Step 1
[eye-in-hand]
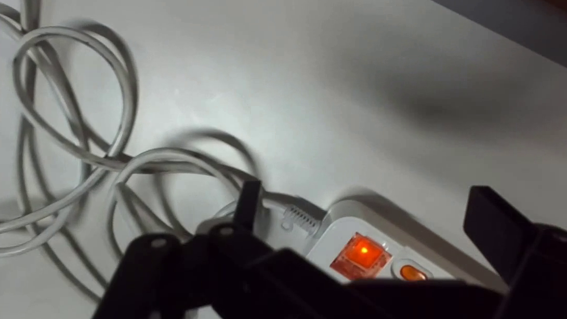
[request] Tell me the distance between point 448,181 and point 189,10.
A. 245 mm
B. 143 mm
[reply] A
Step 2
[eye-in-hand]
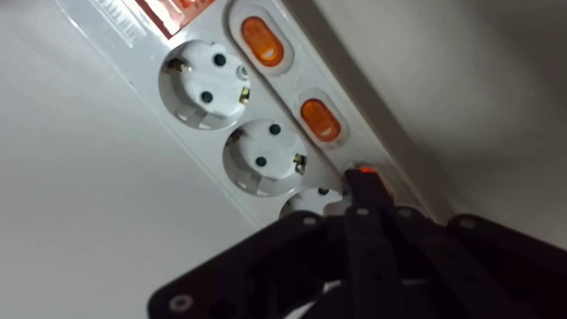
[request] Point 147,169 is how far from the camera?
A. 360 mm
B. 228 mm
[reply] B
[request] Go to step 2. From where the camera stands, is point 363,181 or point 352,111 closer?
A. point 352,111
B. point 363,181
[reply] B
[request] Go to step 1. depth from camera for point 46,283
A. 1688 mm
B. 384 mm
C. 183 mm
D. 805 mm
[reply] B
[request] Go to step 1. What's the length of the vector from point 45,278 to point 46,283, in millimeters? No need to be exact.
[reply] 5 mm
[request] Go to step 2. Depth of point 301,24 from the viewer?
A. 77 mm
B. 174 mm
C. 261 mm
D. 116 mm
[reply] B
